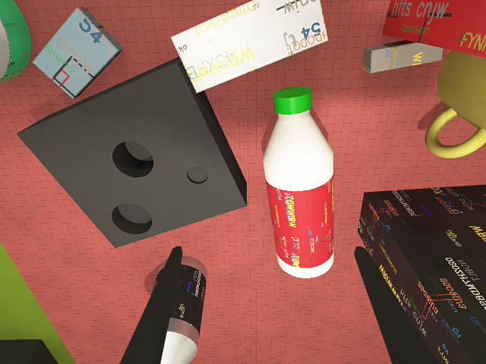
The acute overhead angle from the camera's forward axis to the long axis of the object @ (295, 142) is 10°.
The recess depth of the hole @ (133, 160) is 3cm.
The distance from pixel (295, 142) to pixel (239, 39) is 9cm.
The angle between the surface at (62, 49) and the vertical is 90°.
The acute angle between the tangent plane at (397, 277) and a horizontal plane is 90°.
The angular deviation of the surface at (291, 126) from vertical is 58°.
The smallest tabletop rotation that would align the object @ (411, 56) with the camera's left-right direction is 10°.
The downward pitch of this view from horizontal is 58°.
